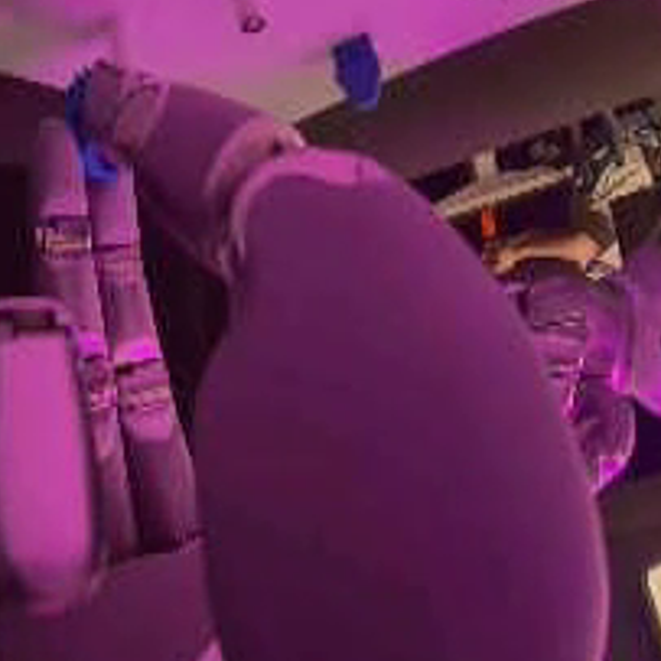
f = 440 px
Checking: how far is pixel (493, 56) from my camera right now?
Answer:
25.5 centimeters
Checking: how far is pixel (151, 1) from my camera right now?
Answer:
11.3 centimeters
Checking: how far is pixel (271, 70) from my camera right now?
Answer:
18.8 centimeters
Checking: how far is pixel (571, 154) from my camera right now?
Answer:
133.0 centimeters
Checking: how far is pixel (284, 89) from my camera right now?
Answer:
21.2 centimeters
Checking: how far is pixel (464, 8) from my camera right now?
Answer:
18.4 centimeters
